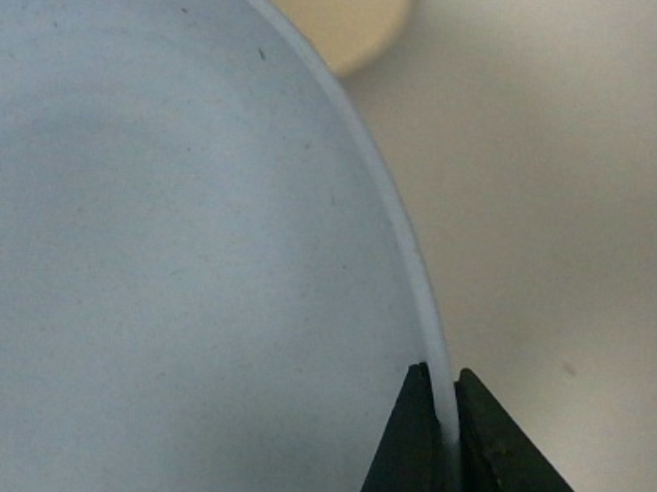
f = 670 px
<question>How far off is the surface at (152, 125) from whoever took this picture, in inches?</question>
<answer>5.7 in</answer>
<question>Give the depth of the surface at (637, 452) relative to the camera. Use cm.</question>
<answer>22.7 cm</answer>
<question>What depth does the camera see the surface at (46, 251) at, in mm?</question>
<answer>156 mm</answer>
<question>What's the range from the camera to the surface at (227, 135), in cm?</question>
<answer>13.5 cm</answer>
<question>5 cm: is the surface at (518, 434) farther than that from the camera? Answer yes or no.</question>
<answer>Yes</answer>
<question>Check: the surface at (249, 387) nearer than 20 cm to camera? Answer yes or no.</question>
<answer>Yes</answer>
